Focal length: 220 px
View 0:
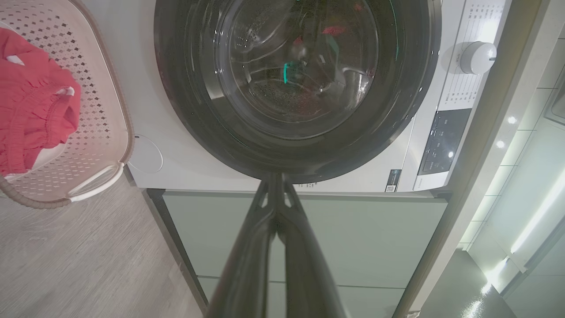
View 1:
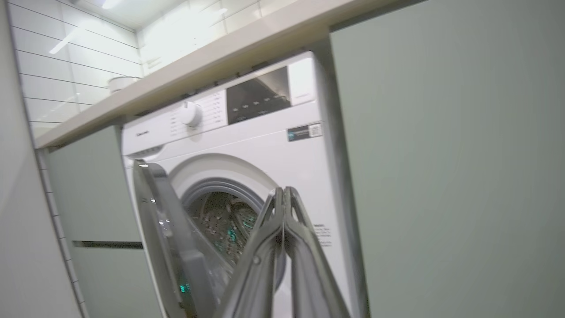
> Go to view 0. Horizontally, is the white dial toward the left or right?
Right
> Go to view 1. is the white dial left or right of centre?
Left
